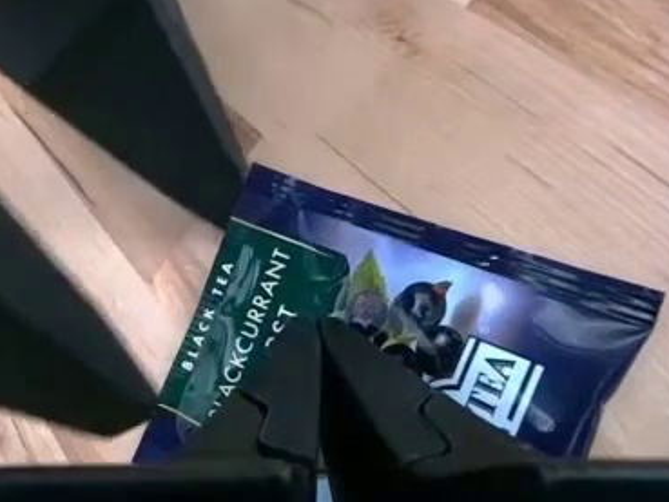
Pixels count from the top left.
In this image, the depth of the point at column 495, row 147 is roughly 4.2 in.
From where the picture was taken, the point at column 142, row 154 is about 5.3 in away.
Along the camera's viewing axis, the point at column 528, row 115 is 4.2 in out.
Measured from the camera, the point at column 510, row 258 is 4.1 in away.
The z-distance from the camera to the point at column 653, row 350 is 3.7 in.
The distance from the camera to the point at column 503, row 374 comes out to 3.9 in.
